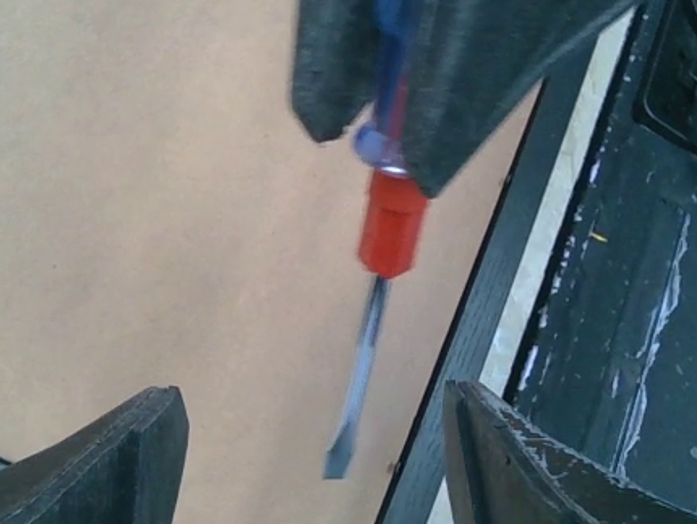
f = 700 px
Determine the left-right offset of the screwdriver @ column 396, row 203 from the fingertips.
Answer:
Maybe 1.6 cm to the right.
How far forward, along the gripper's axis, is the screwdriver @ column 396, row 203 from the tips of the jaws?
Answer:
Roughly 1.2 cm ahead of the tips.
